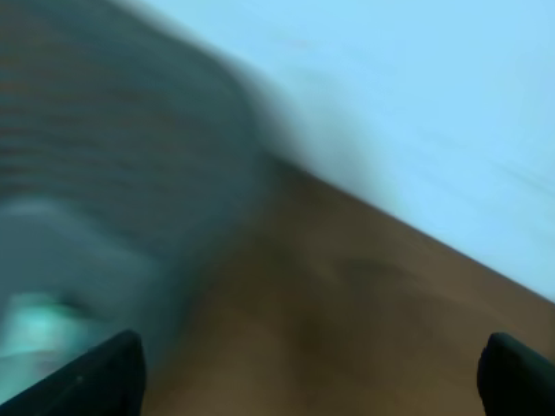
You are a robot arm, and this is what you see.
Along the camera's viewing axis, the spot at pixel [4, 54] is 349 millimetres out.
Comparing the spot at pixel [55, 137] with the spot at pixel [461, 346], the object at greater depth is the spot at pixel [461, 346].
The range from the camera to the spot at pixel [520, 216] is 449 millimetres.
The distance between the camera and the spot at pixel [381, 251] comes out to 531 millimetres.
